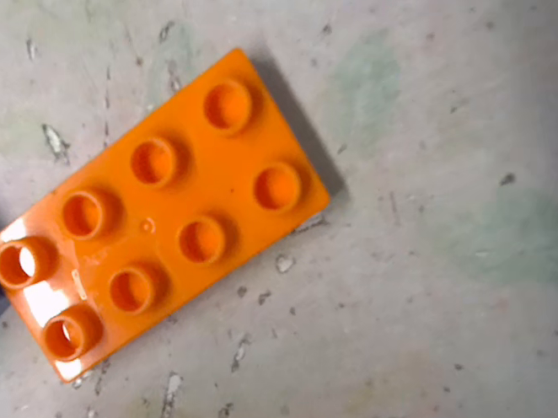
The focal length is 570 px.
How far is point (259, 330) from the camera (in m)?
0.120
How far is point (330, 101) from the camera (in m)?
0.110
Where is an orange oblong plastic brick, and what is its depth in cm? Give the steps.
Position in the image: (200, 189)
Edge pixels: (17, 310), (287, 124)
Size in pixels = √((287 - 17)² + (310 - 124)²) = 328 px
Physical size ≈ 6.3 cm
Distance from the camera = focal length · physical size / size in pixels = 570 · 6.3 / 328 = 10.9 cm
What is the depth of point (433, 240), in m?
0.112
